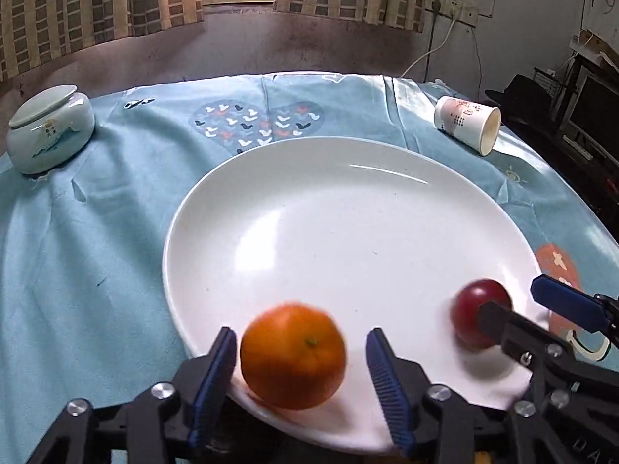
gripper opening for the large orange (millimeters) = 37
